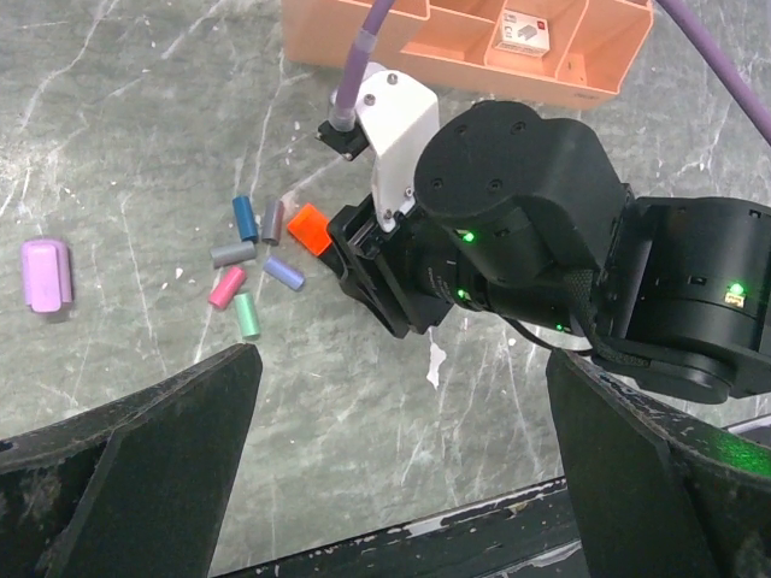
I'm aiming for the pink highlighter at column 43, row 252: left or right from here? My answer: left.
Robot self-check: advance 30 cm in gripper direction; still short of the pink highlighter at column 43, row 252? No
